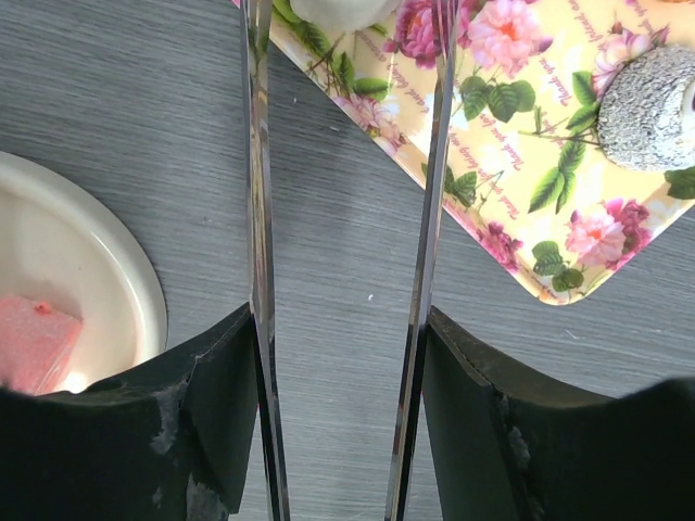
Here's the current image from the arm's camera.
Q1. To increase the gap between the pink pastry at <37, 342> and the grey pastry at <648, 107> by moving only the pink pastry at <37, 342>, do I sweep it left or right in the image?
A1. left

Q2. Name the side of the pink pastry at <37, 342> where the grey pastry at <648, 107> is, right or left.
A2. right

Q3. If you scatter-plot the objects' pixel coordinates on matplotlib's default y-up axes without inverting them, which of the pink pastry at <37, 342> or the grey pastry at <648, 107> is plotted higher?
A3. the pink pastry

